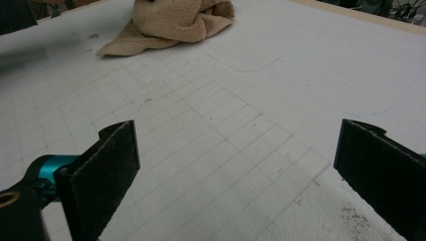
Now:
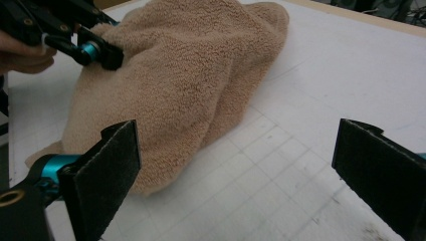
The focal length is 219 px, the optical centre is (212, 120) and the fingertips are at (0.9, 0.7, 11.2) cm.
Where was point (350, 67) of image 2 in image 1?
[332, 58]
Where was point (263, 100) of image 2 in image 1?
[248, 90]
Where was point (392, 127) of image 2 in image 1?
[370, 113]
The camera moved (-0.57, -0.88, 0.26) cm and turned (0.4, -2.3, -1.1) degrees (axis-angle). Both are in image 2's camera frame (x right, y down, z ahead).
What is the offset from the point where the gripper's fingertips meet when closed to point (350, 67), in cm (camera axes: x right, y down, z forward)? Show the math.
Match in image 1: (332, 58)
Lens distortion: small
Corrected for the turn = (332, 58) rotated by (-0.4, 2.3, 1.1) degrees = (345, 61)
Shift in y = 61 − 67 = -6 px, too small to triangulate
Depth by eye ≈ 27.0 cm
Right of the camera = (x − centre x) × depth ÷ focal length = (350 − 212) × 27.0 ÷ 219 = 17.0 cm
Down from the camera = (y − centre y) × depth ÷ focal length = (67 − 120) × 27.0 ÷ 219 = -6.5 cm
From the fingertips = (right, down, depth) − fingertips = (17.0, -6.5, 27.0) − (0.9, 0.7, 11.2) = (16.1, -7.2, 15.8) cm
Between the fingers? no
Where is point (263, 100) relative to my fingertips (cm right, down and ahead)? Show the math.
Match in image 1: (248, 90)
Lens distortion: small
Corrected for the turn = (248, 90) rotated by (-0.4, 2.3, 1.1) degrees = (258, 92)
Shift in y = 92 − 100 = -8 px, too small to triangulate
Depth by eye ≈ 24.5 cm
Right of the camera = (x − centre x) × depth ÷ focal length = (263 − 212) × 24.5 ÷ 219 = 5.7 cm
Down from the camera = (y − centre y) × depth ÷ focal length = (100 − 120) × 24.5 ÷ 219 = -2.2 cm
From the fingertips = (right, down, depth) − fingertips = (5.7, -2.2, 24.5) − (0.9, 0.7, 11.2) = (4.8, -2.9, 13.3) cm
Between the fingers? no
